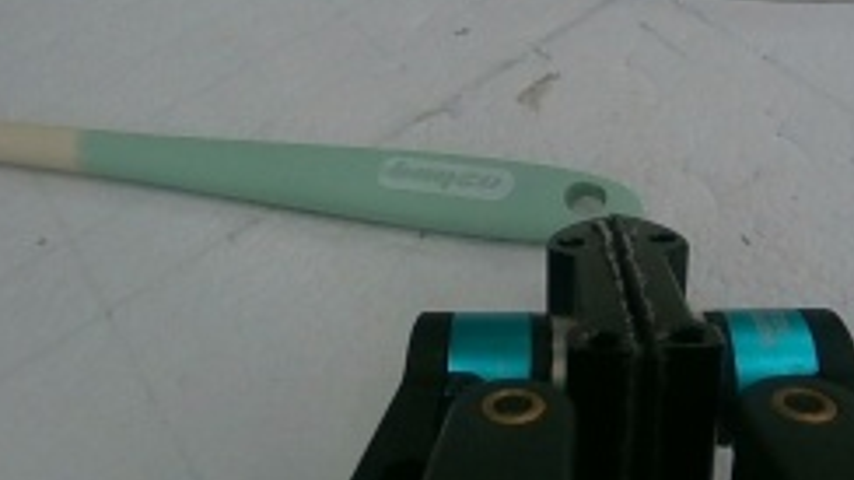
From this photo, how wide is the pale green utensil handle at (467, 194)? Roughly is fine. Answer: approx. 13 mm
The pale green utensil handle at (467, 194) — real length? Roughly is fine. Answer: approx. 109 mm
From this vantage point, how far off is the pale green utensil handle at (467, 194)? Roughly is fine. Answer: approx. 132 mm
